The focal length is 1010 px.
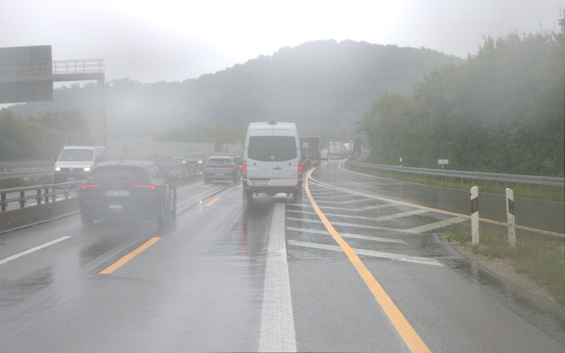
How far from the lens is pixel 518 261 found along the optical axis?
15407 millimetres

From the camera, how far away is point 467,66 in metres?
58.5

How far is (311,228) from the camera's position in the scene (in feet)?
105

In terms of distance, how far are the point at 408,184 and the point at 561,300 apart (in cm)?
5465

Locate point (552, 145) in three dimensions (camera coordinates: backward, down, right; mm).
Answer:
(-46476, -1252, 12548)

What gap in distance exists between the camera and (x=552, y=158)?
1838 inches

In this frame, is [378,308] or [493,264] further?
[493,264]

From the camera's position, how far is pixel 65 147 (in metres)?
21.7

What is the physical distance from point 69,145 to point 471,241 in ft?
35.3

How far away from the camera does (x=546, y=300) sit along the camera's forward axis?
11.0 meters

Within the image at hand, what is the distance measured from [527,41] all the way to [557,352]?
44065 millimetres

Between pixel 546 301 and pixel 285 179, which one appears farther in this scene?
pixel 285 179

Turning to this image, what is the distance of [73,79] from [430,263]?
64.7 meters

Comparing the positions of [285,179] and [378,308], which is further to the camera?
[285,179]

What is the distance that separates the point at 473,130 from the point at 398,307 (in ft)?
169

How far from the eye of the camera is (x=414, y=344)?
27.2 ft

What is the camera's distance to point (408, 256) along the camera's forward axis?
15.5 metres

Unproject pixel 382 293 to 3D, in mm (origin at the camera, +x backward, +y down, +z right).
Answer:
(-11358, 1353, 1149)

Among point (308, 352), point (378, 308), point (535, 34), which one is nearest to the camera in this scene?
point (308, 352)

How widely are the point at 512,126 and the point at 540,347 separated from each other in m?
47.6

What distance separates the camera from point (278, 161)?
106 feet

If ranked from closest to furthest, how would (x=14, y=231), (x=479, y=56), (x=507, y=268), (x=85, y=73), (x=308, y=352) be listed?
(x=308, y=352) < (x=507, y=268) < (x=14, y=231) < (x=479, y=56) < (x=85, y=73)

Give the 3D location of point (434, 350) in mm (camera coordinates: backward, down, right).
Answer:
(-7944, 1390, 1210)
